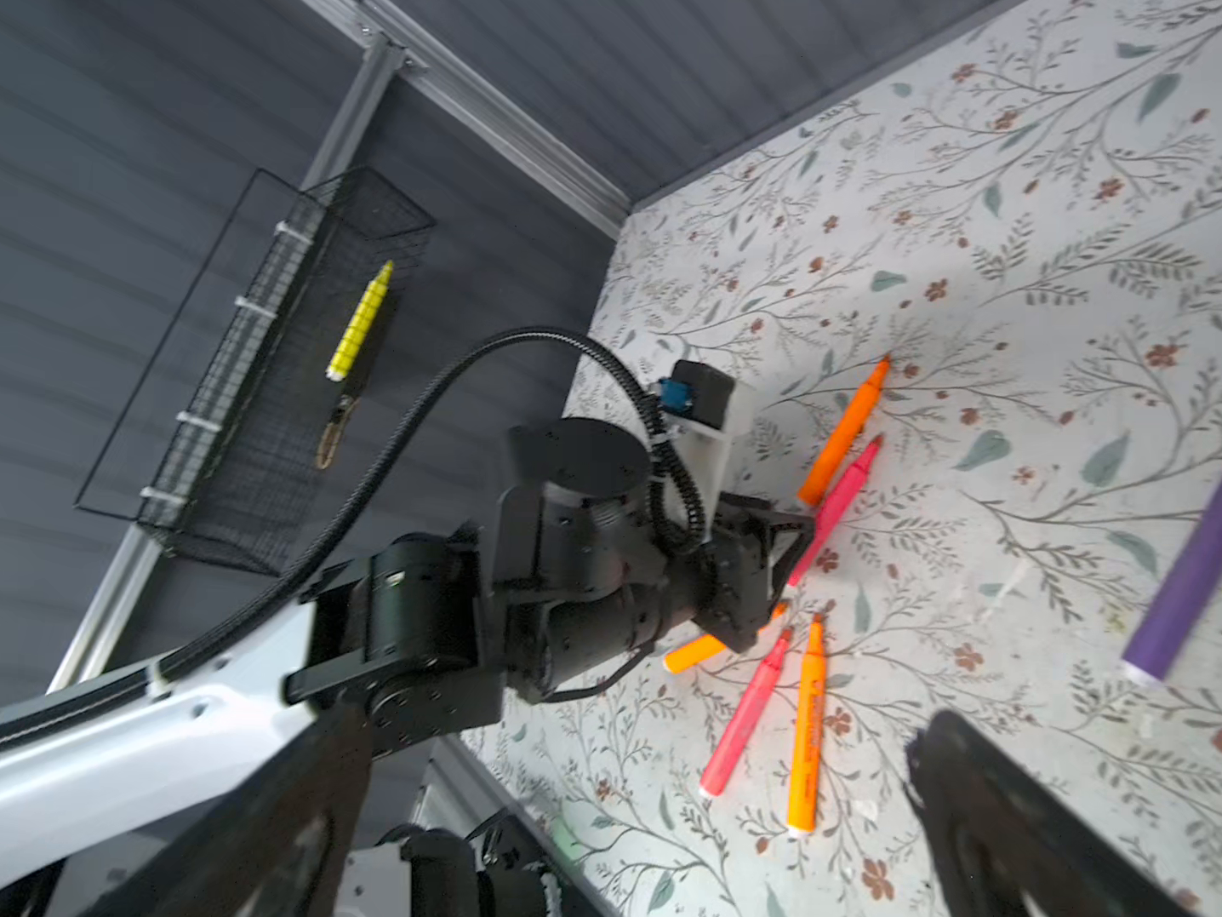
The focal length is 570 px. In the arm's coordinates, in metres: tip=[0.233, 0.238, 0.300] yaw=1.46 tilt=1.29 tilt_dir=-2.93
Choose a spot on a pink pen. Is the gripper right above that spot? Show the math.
Pink pen: at (759, 689)
Going straight down, the gripper lands at: (1131, 841)
Error right in the image ≈ -0.175 m
Error up in the image ≈ 0.090 m
Image right, in the arm's axes = (cos(yaw), sin(yaw)) = (cos(1.46), sin(1.46)) = (0.111, 0.994)
Image up, in the arm's axes = (-sin(yaw), cos(yaw)) = (-0.994, 0.111)
Move = error right × image right + error up × image up = -0.175 × (0.111, 0.994) + 0.090 × (-0.994, 0.111) = (-0.109, -0.164) m
Goal = tip + move = (0.233, 0.238) + (-0.109, -0.164) = (0.124, 0.074) m
Distance to move = √((-0.109)² + (-0.164)²) = 0.197 m
Lined up (within 0.02 m)? 0.197 ≥ 0.02, so no
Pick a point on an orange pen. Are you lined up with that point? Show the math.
Orange pen: at (850, 426)
Going straight down, the gripper lands at: (1131, 841)
Error right in the image ≈ -0.060 m
Error up in the image ≈ 0.236 m
Image right, in the arm's axes = (cos(yaw), sin(yaw)) = (cos(1.46), sin(1.46)) = (0.111, 0.994)
Image up, in the arm's axes = (-sin(yaw), cos(yaw)) = (-0.994, 0.111)
Move = error right × image right + error up × image up = -0.060 × (0.111, 0.994) + 0.236 × (-0.994, 0.111) = (-0.241, -0.033) m
Goal = tip + move = (0.233, 0.238) + (-0.241, -0.033) = (-0.008, 0.205) m
Distance to move = √((-0.241)² + (-0.033)²) = 0.243 m
Lined up (within 0.02 m)? 0.243 ≥ 0.02, so no
